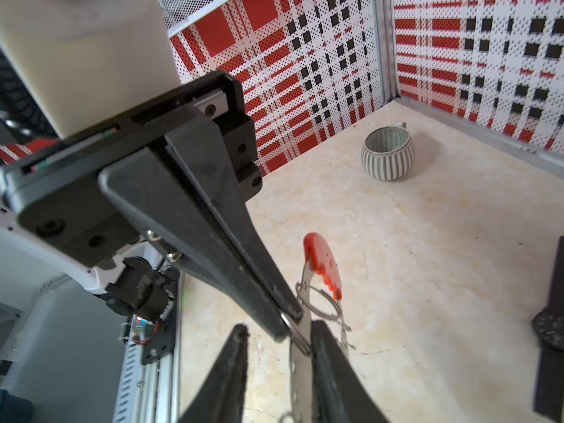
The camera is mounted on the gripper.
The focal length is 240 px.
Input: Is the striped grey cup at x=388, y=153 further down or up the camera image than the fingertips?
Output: In the camera image, the striped grey cup at x=388, y=153 appears further up.
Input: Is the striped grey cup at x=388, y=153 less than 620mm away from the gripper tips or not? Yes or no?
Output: Yes
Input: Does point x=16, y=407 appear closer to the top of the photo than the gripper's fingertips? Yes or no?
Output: No.
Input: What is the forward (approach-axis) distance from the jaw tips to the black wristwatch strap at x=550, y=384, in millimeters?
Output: 87mm from the fingertips.
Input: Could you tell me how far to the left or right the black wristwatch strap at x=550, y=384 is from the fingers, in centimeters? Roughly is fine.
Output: Close to 29cm to the right.
